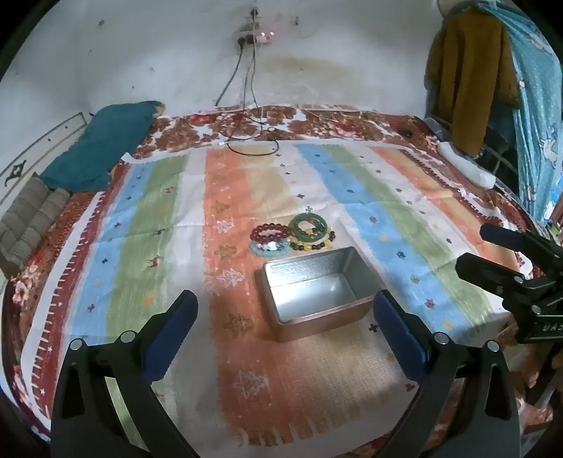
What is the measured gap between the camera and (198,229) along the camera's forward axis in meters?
0.41

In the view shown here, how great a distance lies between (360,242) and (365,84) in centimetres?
107.6

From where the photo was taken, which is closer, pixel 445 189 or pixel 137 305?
pixel 137 305

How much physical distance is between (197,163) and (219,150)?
0.379 ft

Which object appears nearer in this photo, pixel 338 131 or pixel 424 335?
pixel 424 335

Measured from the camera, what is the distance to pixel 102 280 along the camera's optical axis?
0.960 feet

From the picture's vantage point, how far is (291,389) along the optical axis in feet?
0.70

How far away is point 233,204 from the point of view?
48.2 centimetres

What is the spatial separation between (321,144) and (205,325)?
753mm

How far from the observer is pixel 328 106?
103.1cm

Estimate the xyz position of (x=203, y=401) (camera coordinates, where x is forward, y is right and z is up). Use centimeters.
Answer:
(18.7, -9.8, -20.3)

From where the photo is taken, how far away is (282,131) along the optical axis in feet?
2.79

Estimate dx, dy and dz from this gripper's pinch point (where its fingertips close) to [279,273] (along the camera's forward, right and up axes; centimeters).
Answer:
(17.6, -0.8, -2.4)

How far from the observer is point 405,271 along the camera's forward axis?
1.198 ft

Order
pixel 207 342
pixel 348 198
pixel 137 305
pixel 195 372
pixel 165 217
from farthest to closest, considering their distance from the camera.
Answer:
pixel 348 198
pixel 165 217
pixel 137 305
pixel 207 342
pixel 195 372

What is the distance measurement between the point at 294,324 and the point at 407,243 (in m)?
0.33

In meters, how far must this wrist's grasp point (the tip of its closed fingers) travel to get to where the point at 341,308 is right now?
0.14

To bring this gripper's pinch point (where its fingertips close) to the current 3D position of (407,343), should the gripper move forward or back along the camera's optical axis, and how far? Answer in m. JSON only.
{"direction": "back", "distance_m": 0.062}

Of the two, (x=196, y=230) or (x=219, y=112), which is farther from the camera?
(x=219, y=112)

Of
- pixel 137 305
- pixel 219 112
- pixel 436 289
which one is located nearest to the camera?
pixel 137 305

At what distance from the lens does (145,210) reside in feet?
1.47

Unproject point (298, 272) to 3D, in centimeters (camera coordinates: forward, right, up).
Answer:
(31.8, 2.0, -5.9)

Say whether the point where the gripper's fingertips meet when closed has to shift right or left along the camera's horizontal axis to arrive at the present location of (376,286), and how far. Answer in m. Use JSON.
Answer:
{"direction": "right", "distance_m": 0.124}

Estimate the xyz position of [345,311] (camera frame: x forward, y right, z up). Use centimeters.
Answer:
(25.0, 7.4, -9.8)

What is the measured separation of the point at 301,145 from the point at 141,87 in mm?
878

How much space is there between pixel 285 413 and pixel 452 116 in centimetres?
153.4

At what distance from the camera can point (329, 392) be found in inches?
8.25
